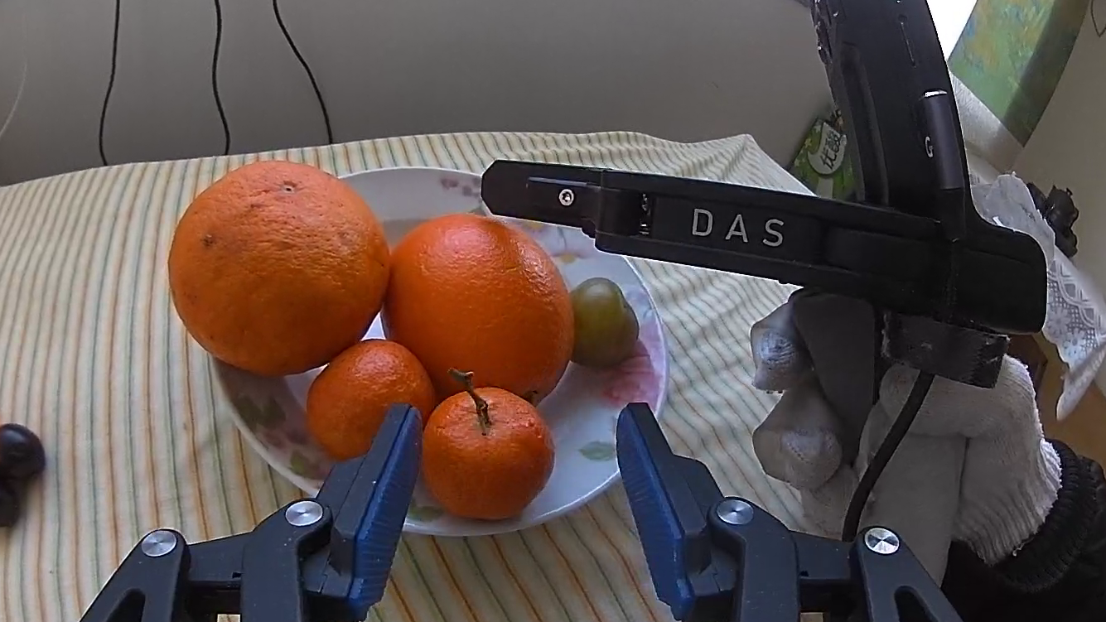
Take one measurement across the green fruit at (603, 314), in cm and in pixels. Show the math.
True size: about 3.4 cm
Endpoints: (603, 278), (605, 367)
Size in pixels = sqrt((605 - 603)^2 + (367 - 278)^2) = 89 px
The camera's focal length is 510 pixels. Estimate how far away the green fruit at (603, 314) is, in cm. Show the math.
Distance from the camera = focal length * true size / size in pixels = 510 * 3.4 / 89 = 19.5 cm
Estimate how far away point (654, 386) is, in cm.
18.6
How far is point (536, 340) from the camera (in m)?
0.157
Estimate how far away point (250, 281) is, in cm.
12.1
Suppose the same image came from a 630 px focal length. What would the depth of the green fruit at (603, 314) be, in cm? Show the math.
Distance from the camera = focal length * true size / size in pixels = 630 * 3.4 / 89 = 24.1 cm
